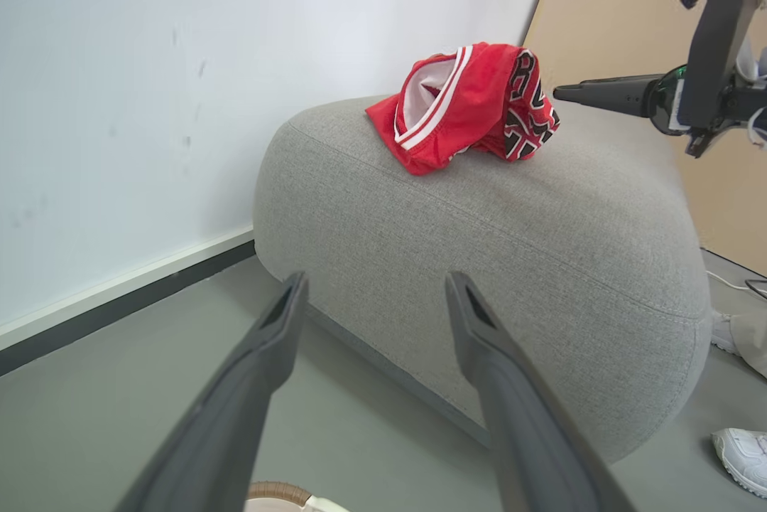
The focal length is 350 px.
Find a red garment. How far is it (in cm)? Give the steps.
Location: (469, 104)
Edge pixels: (381, 136), (541, 89)
Size in pixels = √((541 − 381)² + (136 − 89)²) = 167 px
Physical size ≈ 16.7 cm
Distance = focal length × physical size ÷ size in pixels = 350 × 16.7 ÷ 167 = 35.0 cm
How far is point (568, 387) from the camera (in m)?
0.328
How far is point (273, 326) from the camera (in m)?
0.093
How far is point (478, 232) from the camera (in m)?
0.346
